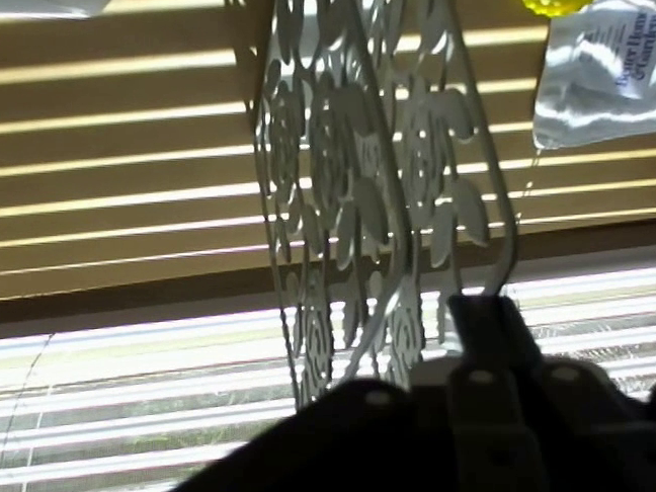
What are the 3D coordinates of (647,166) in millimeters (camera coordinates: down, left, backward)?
(-45, -180, -412)

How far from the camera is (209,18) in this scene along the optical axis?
0.293 meters

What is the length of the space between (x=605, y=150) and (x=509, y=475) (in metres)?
0.336

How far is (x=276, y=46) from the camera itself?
293mm

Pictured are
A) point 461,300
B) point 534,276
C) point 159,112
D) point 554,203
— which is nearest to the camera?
point 461,300

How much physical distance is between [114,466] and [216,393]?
73 mm

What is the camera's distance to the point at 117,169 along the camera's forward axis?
367mm

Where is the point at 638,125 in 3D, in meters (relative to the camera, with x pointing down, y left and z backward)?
(-0.060, -0.153, -0.362)

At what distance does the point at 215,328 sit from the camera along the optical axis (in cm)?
48.0

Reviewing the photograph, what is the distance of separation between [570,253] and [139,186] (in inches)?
11.18

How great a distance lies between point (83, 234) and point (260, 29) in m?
0.173

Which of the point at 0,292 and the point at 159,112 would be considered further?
the point at 0,292

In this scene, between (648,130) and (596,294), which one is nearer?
(648,130)

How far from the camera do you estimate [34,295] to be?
0.474 m

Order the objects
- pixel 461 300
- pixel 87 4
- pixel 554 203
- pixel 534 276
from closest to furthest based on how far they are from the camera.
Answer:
pixel 461 300, pixel 87 4, pixel 554 203, pixel 534 276

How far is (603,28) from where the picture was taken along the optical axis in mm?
311

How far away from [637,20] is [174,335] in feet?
1.059

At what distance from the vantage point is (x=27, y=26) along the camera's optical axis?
28.9cm

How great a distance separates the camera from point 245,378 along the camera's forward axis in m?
0.476

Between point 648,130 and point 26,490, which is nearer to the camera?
point 648,130

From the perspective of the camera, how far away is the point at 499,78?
13.29 inches

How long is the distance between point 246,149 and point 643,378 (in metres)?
0.301

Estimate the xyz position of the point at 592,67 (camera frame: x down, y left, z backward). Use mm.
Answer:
(-80, -119, -330)
